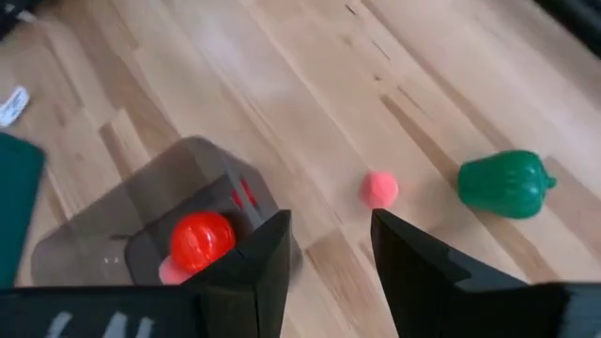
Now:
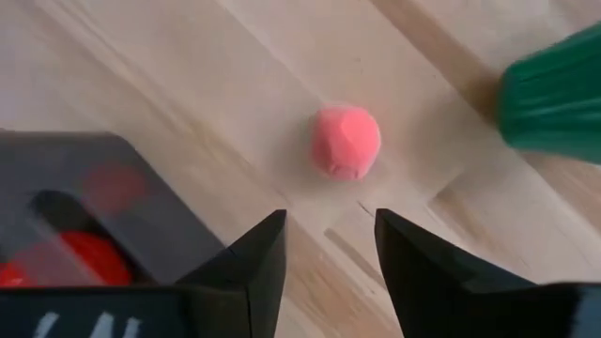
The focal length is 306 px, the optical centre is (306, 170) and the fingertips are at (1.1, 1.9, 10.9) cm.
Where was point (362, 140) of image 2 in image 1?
[387, 188]
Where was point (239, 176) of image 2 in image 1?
[316, 202]
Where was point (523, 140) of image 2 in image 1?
[468, 200]
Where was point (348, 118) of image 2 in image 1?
[382, 176]
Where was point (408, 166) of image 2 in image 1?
[412, 210]
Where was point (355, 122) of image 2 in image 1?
[385, 178]
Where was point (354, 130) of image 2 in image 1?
[383, 182]
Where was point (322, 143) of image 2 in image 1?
[366, 188]
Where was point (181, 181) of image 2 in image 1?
[282, 200]
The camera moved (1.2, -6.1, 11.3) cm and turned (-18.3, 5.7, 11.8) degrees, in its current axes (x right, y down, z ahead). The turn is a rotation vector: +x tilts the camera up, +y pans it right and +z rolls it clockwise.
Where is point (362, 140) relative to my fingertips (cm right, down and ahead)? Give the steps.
Same point in image 1: (387, 188)
Lens distortion: small
Corrected for the turn = (387, 188) rotated by (18.3, -5.7, -11.8) degrees = (349, 75)
Parallax in y = 75 − 140 = -65 px
Pixels from centre = 75 − 170 = -95 px
Depth = (focal length × move down − pixels from centre × move ahead) ÷ parallax = (306 × (-6.1) − (-95) × 11.3) ÷ (-65) = (-1866.6 − (-1073.5)) ÷ (-65) = -793.1 ÷ (-65) = 12.2 cm
Right of the camera = (x − centre x) × depth ÷ focal length = (362 − 306) × 12.2 ÷ 306 = 2.2 cm
Down from the camera = (y − centre y) × depth ÷ focal length = (140 − 170) × 12.2 ÷ 306 = -1.2 cm
Offset = (right, down, depth) − fingertips = (2.2, -1.2, 12.2) − (1.1, 1.9, 10.9) = (1.1, -3.1, 1.3) cm
Is that point where the fingertips would close? no
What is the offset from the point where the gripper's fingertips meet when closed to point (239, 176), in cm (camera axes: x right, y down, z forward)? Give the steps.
Same point in image 1: (316, 202)
Lens distortion: small
Corrected for the turn = (316, 202) rotated by (18.3, -5.7, -11.8) degrees = (282, 104)
Parallax in y = 104 − 176 = -72 px
Pixels from centre = 104 − 170 = -66 px
Depth = (focal length × move down − pixels from centre × move ahead) ÷ parallax = (306 × (-6.1) − (-66) × 11.3) ÷ (-72) = (-1866.6 − (-745.8)) ÷ (-72) = -1120.8 ÷ (-72) = 15.6 cm
Right of the camera = (x − centre x) × depth ÷ focal length = (239 − 306) × 15.6 ÷ 306 = -3.4 cm
Down from the camera = (y − centre y) × depth ÷ focal length = (176 − 170) × 15.6 ÷ 306 = 0.3 cm
Offset = (right, down, depth) − fingertips = (-3.4, 0.3, 15.6) − (1.1, 1.9, 10.9) = (-4.5, -1.6, 4.7) cm
Is that point where the fingertips would close? no
